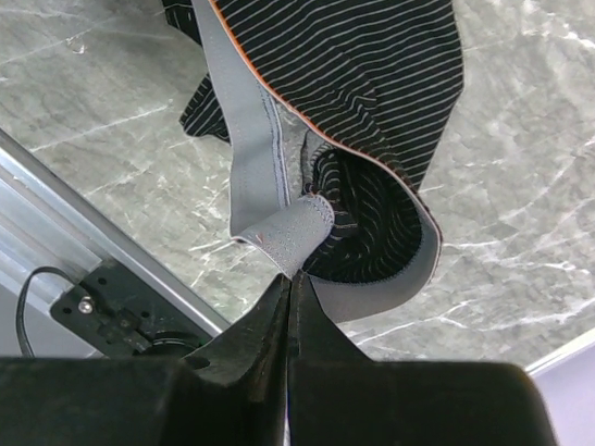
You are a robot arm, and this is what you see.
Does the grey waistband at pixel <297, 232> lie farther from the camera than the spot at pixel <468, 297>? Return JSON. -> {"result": false}
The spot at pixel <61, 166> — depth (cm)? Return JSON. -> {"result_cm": 28.1}
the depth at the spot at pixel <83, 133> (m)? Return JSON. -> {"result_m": 0.271}
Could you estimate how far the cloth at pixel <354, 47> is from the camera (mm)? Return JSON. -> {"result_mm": 237}
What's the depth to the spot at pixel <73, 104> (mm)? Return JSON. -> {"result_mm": 263}
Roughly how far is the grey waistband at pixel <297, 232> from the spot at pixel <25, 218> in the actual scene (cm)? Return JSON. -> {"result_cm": 23.7}
